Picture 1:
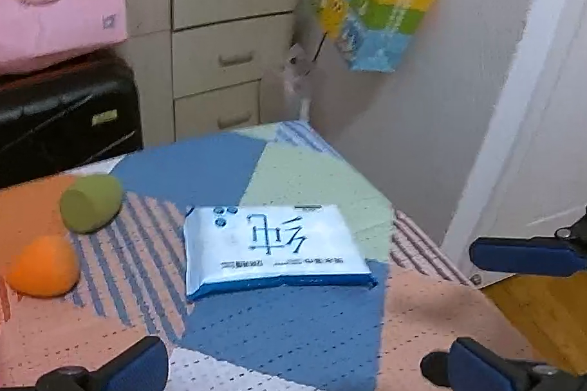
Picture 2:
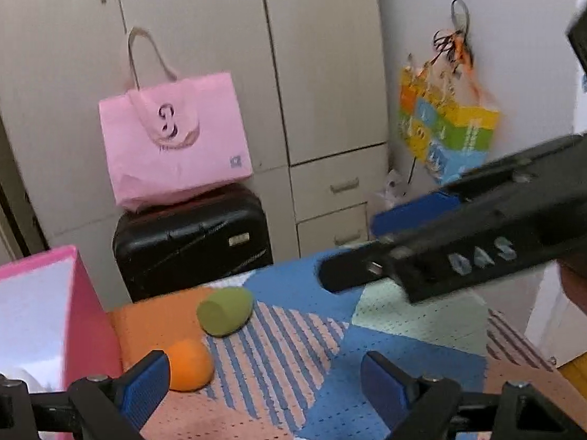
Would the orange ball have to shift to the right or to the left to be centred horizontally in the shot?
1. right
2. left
1.
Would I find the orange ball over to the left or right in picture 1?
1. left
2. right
1.
